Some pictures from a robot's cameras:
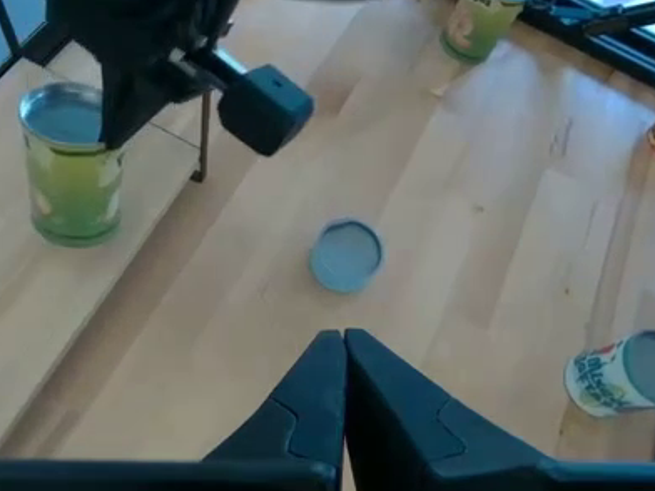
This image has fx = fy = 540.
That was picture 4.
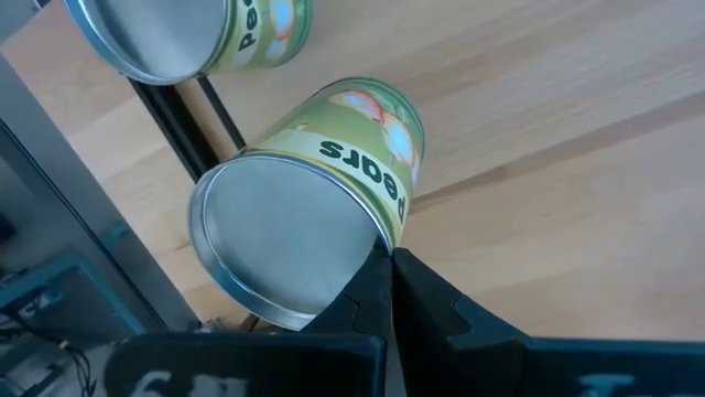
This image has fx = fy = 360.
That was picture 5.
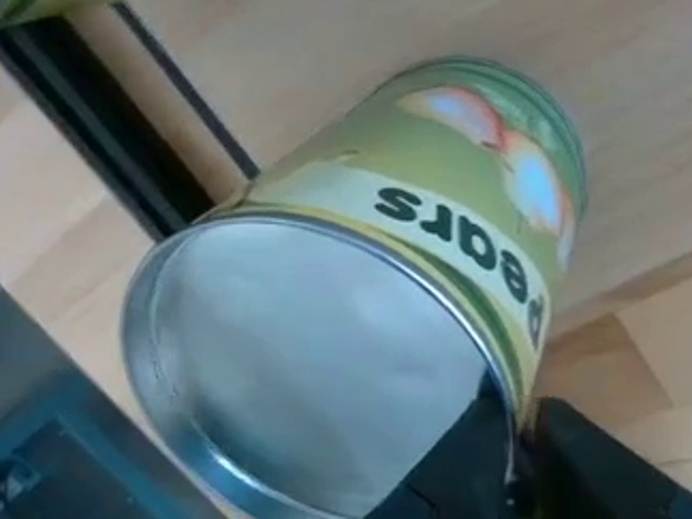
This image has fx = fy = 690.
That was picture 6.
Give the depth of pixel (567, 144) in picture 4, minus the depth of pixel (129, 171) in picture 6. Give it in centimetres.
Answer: 39.5 cm
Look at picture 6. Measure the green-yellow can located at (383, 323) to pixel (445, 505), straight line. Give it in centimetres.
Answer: 5.1 cm
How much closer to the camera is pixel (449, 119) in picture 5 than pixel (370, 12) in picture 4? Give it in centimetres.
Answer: 46.6 cm
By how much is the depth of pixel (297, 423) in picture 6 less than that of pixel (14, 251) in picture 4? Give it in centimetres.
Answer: 28.5 cm
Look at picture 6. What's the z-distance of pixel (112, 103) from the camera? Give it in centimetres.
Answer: 27.5 cm
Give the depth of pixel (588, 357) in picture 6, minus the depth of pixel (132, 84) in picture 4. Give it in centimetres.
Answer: -6.0 cm
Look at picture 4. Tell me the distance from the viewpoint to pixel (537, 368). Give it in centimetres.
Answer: 53.5 cm
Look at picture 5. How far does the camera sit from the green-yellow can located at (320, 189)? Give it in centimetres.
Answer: 11.4 cm
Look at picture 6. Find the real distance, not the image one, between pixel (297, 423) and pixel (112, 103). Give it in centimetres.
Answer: 18.3 cm
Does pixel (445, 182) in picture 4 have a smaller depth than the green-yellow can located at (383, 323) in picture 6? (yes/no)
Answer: no
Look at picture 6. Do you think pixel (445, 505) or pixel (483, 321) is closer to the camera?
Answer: pixel (445, 505)
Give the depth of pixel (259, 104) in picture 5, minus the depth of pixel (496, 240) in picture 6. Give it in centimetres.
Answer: 12.6 cm
